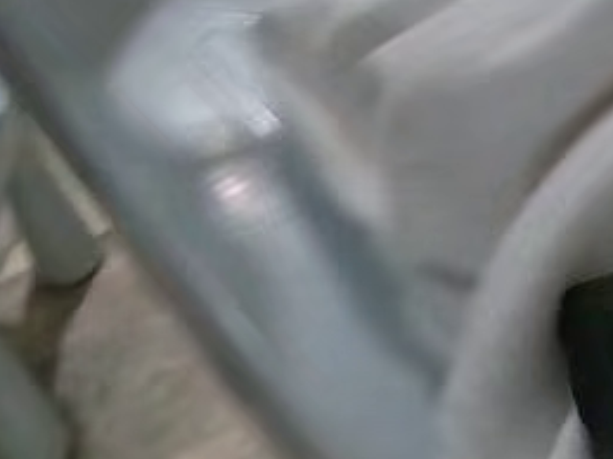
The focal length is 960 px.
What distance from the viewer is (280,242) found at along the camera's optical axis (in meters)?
0.18

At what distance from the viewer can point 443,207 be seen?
11.5cm

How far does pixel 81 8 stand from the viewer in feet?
0.78

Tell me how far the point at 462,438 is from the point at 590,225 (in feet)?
0.08

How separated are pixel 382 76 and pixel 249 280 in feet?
0.21

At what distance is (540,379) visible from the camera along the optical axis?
0.10 metres

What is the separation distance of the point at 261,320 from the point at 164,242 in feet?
0.09

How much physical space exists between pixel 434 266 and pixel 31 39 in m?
0.15

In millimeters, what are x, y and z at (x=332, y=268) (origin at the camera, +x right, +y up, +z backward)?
(4, -7, -180)

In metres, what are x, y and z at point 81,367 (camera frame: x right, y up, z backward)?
(-0.251, -0.155, -1.041)

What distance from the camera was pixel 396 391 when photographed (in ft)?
0.53

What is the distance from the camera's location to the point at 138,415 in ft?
3.28

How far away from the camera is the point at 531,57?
0.354 ft

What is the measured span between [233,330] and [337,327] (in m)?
0.02

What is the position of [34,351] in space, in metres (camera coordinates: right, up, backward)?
(-0.310, -0.139, -1.056)

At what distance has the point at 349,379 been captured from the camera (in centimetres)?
16.4

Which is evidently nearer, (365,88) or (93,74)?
(365,88)

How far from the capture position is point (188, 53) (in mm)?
225

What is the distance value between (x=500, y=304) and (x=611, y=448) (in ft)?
0.06
